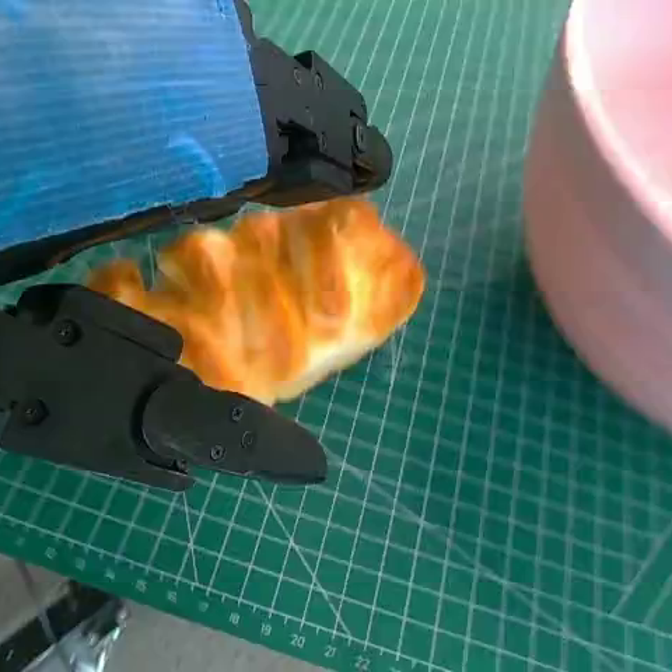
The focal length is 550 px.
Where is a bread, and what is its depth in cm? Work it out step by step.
Location: (277, 300)
Opposite edges: (234, 225), (302, 392)
Size in the image = √((302 - 234)² + (392 - 225)²) = 180 px
Physical size ≈ 5.7 cm
Distance = focal length · physical size / size in the image = 550 · 5.7 / 180 = 17.4 cm
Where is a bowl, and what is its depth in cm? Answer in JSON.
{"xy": [626, 203], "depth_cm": 12.4}
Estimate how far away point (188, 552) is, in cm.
16.6
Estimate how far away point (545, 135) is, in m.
0.160
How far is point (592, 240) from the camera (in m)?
0.142
